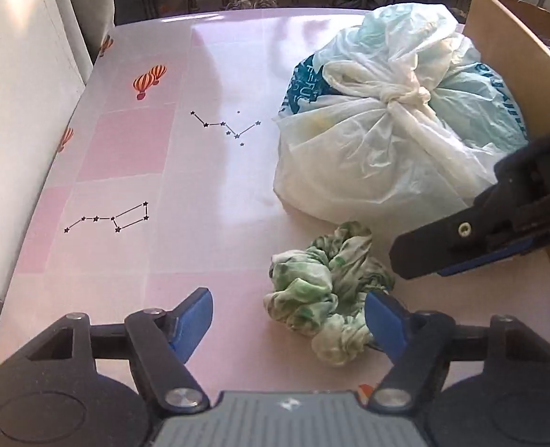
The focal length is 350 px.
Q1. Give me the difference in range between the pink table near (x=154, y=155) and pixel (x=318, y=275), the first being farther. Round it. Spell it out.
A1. Eleven centimetres.

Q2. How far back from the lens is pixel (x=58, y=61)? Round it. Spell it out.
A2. Thirty-one centimetres.

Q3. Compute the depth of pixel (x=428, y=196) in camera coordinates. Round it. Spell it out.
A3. Twenty centimetres.

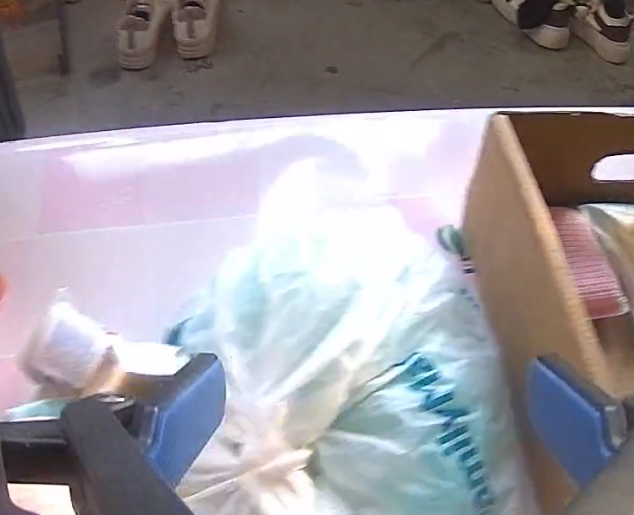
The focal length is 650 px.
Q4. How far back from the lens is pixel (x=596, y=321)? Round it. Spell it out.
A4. Forty-seven centimetres.

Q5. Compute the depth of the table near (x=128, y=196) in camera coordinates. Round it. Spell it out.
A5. Fifty-three centimetres.

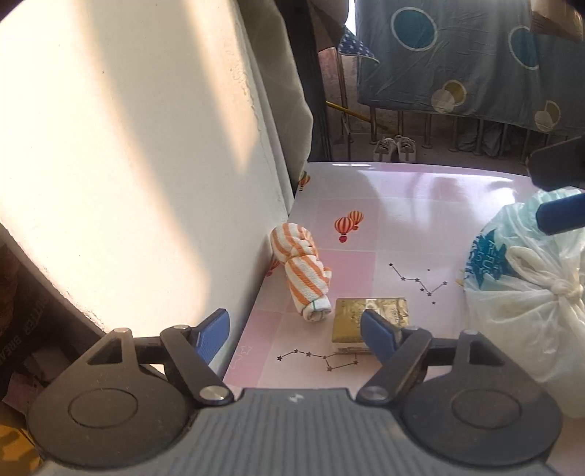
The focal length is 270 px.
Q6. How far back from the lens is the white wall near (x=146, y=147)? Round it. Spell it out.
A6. Seventeen centimetres.

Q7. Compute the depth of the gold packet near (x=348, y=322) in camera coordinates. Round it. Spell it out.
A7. Twenty-five centimetres.

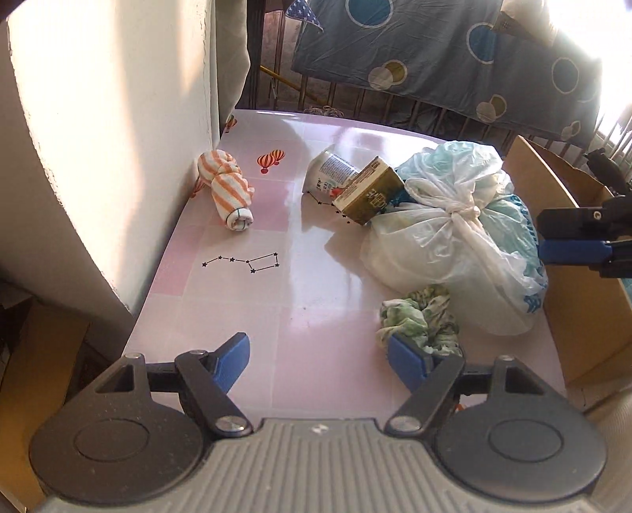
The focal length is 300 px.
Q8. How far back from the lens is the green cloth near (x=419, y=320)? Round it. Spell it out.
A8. Twenty-three centimetres.

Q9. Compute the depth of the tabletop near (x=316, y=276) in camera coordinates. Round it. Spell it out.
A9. Twenty-nine centimetres.

